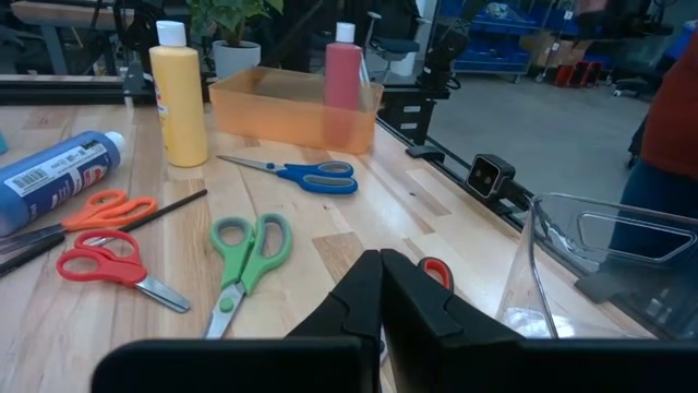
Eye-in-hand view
Is the light blue paint bottle located at [57, 173] found on the right side of the jaws from the camera's view? Yes or no?
No
Report the distance the light blue paint bottle located at [57, 173] lies ahead of the fingertips along the gripper's heading.
Still 0.222 m.
